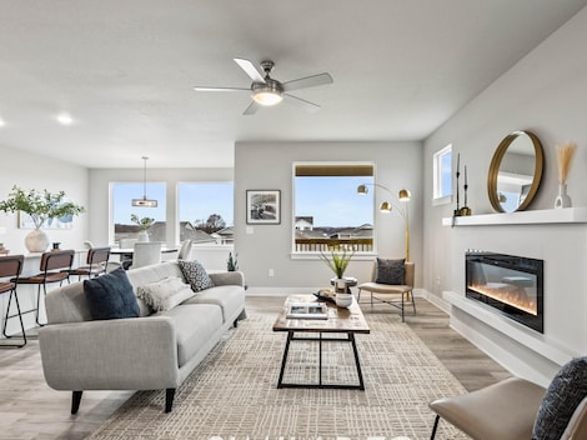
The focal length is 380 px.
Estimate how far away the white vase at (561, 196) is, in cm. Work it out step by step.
Endpoints: (562, 181), (562, 208)
True size ≈ 17.6 cm
Apparent size = 208 − 181 = 27 px
Depth = focal length × true size ÷ apparent size = 380 × 17.6 ÷ 27 = 247.7 cm
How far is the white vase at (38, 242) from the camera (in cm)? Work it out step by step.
Endpoints: (24, 241), (49, 241)
True size ≈ 28.0 cm
Apparent size = 49 − 24 = 25 px
Depth = focal length × true size ÷ apparent size = 380 × 28.0 ÷ 25 = 425.6 cm
